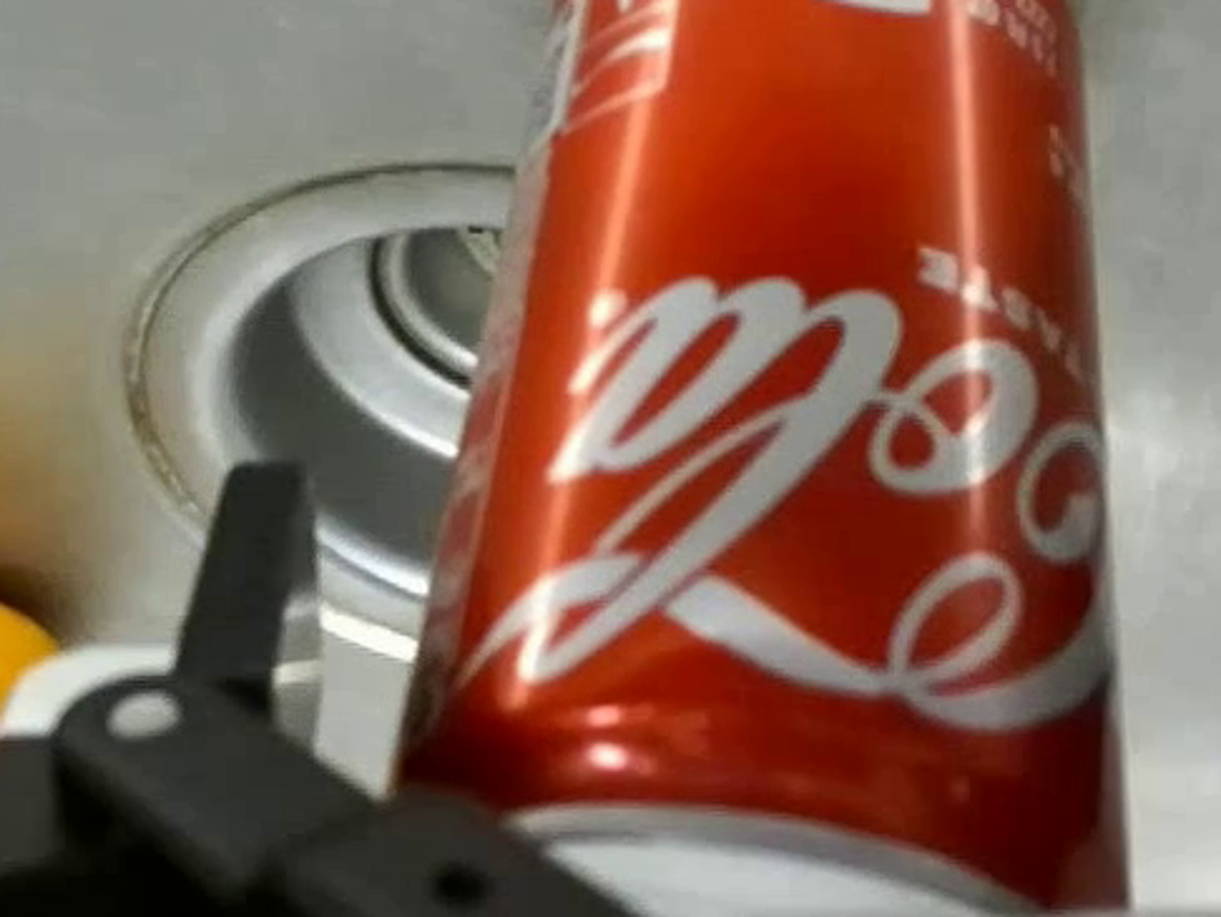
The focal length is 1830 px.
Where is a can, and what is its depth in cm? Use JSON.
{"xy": [800, 383], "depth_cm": 13.9}
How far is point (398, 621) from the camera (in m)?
0.31
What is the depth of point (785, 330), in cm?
14.3
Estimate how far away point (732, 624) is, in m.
0.13
